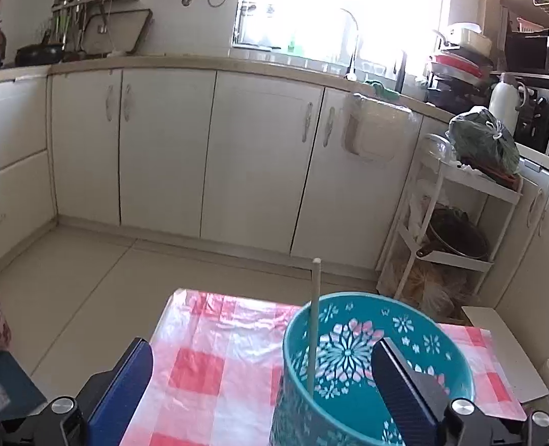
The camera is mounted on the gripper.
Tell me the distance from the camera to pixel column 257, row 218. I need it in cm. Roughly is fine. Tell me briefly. Maybe 121 centimeters.
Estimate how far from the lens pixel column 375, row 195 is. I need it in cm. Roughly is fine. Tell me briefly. About 113 centimeters.
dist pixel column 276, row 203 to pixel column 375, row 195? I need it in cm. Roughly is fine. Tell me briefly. Looks like 37 centimeters.
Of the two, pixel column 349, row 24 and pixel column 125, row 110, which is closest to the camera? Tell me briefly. Looks like pixel column 125, row 110.
